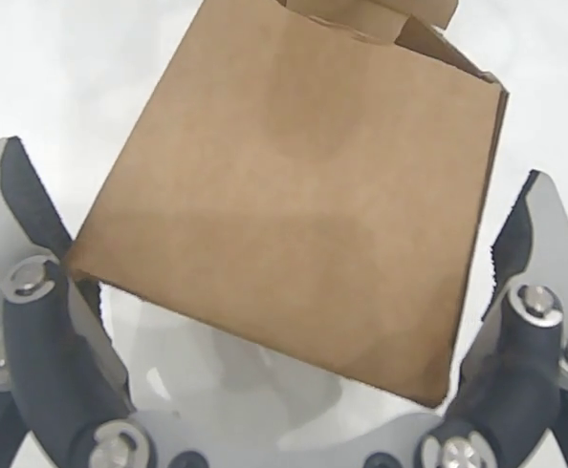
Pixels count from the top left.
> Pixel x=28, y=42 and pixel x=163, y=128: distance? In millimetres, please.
Roughly 132 millimeters in a straight line.
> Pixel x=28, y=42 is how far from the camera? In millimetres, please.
It's roughly 189 millimeters from the lens.
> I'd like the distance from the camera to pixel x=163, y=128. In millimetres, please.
Depth: 106 millimeters.
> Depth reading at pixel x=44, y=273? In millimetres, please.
Estimated at 83 millimeters.
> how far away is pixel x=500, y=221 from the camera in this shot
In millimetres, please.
192 millimeters or so.
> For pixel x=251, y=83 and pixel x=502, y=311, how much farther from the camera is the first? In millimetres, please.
22 millimeters, approximately.
